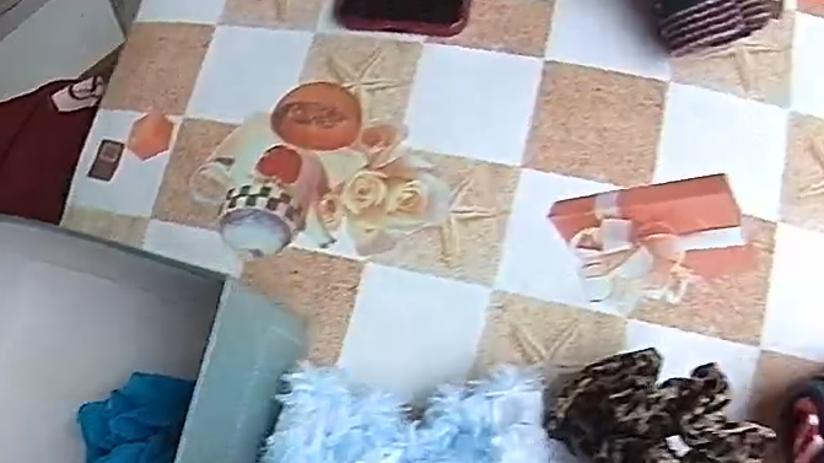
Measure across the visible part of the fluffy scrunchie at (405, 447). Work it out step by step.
Real span ≈ 13.1 cm
Edge pixels: (265, 449), (561, 458)
Span in pixels = sqrt((561 - 265)^2 + (458 - 449)^2) = 296 px
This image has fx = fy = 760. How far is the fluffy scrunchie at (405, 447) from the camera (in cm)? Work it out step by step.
Distance = focal length * real span / span in pixels = 760 * 13.1 / 296 = 33.6 cm
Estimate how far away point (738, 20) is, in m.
0.320
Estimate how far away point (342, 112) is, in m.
0.400
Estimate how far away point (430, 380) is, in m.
0.366
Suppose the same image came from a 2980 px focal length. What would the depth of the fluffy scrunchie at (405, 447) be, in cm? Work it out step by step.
Distance = focal length * real span / span in pixels = 2980 * 13.1 / 296 = 131.9 cm
